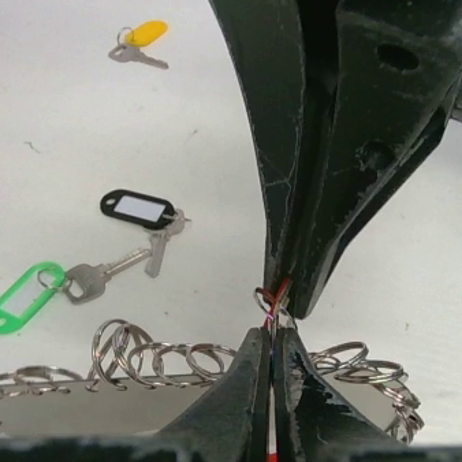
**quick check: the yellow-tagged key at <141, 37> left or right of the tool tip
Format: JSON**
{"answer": "left"}

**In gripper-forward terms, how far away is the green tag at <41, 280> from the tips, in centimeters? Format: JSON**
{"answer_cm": 10.1}

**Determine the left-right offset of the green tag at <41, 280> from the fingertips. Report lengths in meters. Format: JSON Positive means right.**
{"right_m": -0.128}

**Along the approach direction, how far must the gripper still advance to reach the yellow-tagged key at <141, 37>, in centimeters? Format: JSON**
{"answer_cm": 37.2}

